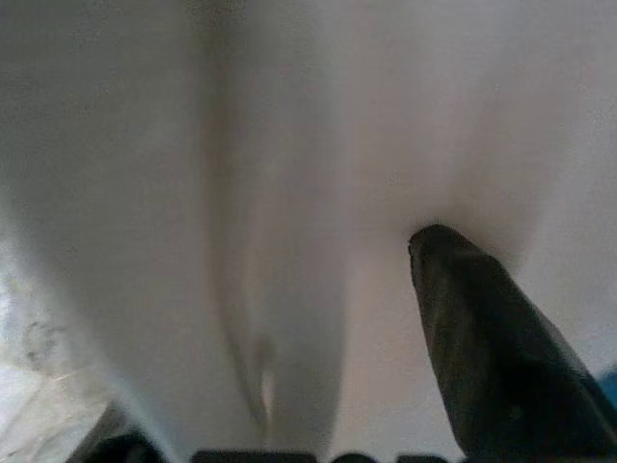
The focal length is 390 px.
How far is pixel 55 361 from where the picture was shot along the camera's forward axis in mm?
734

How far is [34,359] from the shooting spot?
2.405ft

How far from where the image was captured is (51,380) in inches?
28.23
